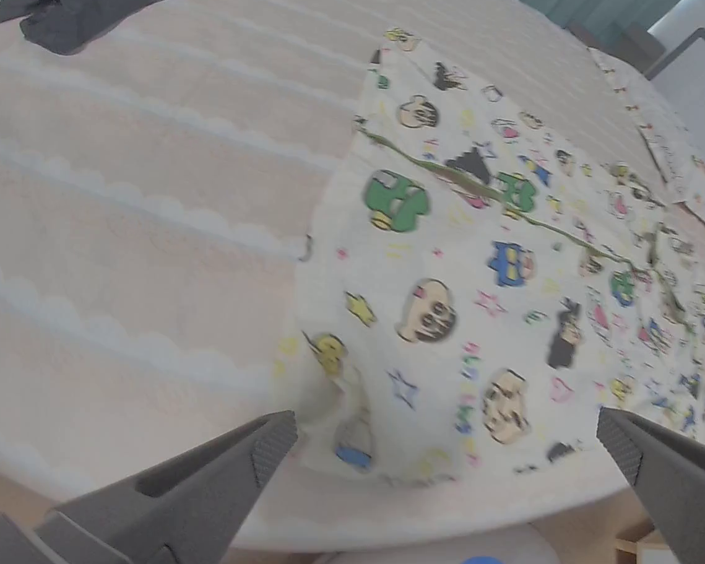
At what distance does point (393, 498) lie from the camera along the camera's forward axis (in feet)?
0.50

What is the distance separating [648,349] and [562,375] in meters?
0.15

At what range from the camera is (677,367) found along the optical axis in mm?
244

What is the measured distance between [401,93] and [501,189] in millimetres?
138

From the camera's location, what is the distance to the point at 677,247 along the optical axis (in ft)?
1.04

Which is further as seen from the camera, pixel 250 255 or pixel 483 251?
pixel 483 251

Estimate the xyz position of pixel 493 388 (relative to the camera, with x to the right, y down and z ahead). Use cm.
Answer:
(8.8, 7.1, 18.9)

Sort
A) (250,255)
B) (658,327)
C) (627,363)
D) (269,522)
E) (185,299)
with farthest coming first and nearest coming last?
(658,327) > (627,363) > (250,255) > (185,299) > (269,522)

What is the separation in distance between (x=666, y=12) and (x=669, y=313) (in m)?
1.78

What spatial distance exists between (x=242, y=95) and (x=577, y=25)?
179.2cm

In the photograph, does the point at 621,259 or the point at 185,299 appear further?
the point at 621,259

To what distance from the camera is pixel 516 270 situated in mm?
237

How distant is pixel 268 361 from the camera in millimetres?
166

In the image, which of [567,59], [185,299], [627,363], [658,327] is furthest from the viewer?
[567,59]

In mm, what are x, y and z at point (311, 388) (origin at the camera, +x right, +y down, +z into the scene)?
(-22, 54, 166)

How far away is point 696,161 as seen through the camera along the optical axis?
45.8cm

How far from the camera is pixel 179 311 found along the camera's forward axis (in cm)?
16.4

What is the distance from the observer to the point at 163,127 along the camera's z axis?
0.20m

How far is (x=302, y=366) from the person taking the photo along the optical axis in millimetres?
169

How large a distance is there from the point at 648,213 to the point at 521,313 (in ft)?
1.22

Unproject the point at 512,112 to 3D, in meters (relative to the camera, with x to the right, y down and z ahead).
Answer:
(0.199, -0.224, 0.345)

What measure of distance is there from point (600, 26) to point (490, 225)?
71.95 inches

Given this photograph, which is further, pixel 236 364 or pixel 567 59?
pixel 567 59
